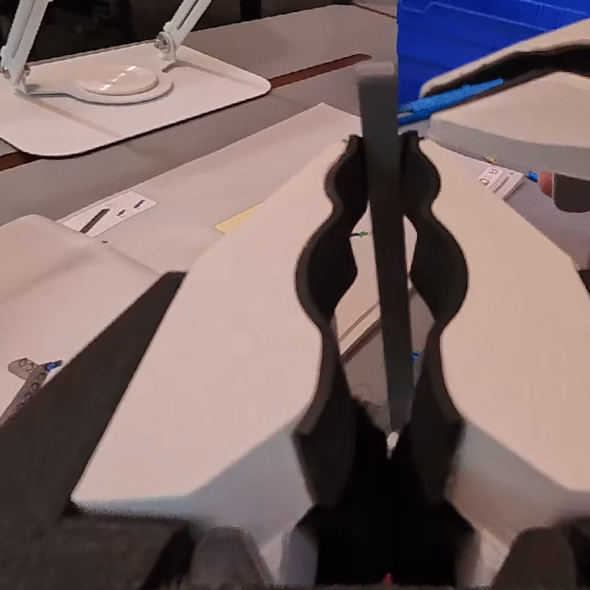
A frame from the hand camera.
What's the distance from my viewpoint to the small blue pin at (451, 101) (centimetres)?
11.9 cm
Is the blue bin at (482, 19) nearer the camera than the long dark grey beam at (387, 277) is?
no
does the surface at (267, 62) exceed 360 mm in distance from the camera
yes
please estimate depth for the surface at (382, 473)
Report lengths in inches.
9.5 in
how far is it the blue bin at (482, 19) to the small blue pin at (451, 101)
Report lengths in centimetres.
37.5 cm
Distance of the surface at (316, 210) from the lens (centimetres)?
10.9 cm
